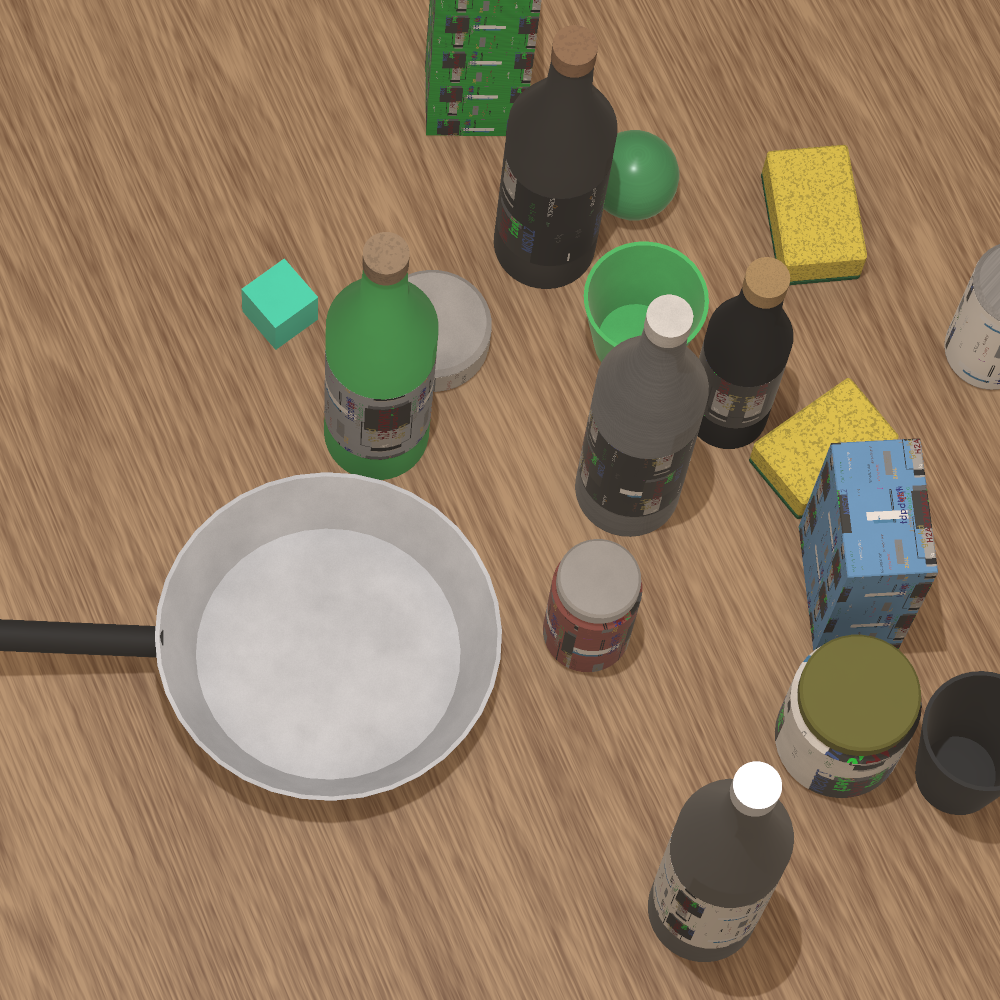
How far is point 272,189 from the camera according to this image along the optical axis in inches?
98.52

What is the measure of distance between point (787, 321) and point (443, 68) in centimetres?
32.4

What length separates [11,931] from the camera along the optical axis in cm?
229.0

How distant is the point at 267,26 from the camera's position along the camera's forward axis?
2.551 metres

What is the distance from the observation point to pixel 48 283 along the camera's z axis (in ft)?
8.087

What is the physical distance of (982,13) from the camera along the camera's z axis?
2.590 m

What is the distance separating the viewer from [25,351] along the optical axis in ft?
8.020

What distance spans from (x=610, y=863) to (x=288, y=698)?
0.252 m

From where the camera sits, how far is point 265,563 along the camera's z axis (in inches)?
94.15

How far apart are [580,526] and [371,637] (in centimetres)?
17.3

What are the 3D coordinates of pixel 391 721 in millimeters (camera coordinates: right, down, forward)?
(-76, 155, 2354)

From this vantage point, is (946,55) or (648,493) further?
(946,55)

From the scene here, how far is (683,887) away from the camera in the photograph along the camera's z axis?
2175mm

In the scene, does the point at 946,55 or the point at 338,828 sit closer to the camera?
the point at 338,828

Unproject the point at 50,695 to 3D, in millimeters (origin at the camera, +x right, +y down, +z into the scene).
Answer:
(-314, 136, 2352)

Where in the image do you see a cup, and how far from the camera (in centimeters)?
(633, 289), 246.4 centimeters

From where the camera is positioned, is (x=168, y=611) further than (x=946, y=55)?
No

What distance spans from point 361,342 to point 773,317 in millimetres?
280
